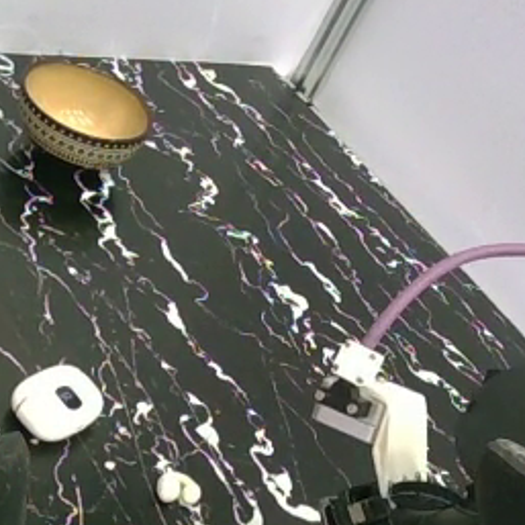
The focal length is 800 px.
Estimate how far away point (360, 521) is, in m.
0.372
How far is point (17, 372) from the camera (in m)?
0.518
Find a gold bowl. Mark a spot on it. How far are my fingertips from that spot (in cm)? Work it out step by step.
Where the fingertips would meet: pixel (249, 454), depth ~ 14.9 cm
Gold bowl: pixel (86, 119), depth ~ 67.3 cm
Ahead = object depth - fingertip depth = 67.3 - 14.9 = 52.4 cm
Right of the fingertips ~ -14.5 cm
Down from the fingertips ~ -21.5 cm
Total distance = sqrt(ahead**2 + right**2 + down**2) = sqrt(52.4**2 + (-14.5)**2 + (-21.5)**2) = 58.5 cm
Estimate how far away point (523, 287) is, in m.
0.891
